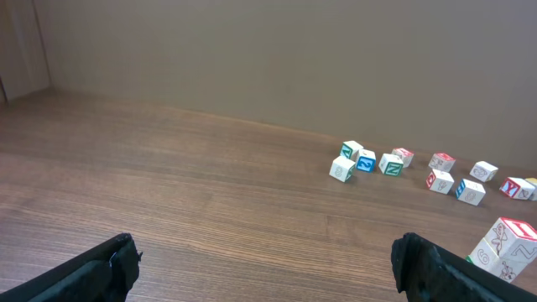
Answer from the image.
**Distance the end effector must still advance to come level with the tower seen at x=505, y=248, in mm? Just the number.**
128

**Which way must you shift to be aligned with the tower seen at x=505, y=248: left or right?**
right

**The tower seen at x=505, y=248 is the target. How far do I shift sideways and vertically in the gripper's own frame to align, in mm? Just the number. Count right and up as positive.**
[235, -133]

